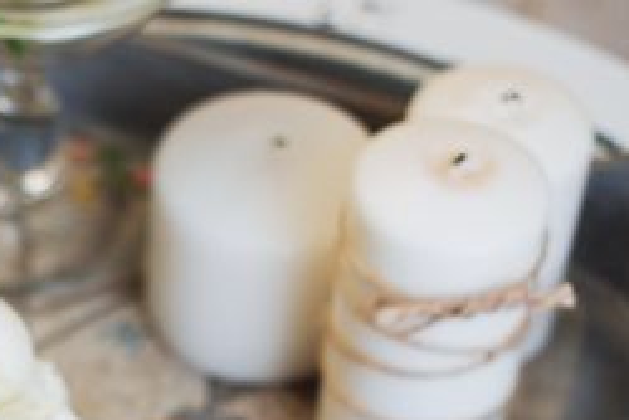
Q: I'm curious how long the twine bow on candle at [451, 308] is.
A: Around 6.4 centimeters
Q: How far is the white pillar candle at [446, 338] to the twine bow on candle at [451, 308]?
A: Around 1.6 centimeters
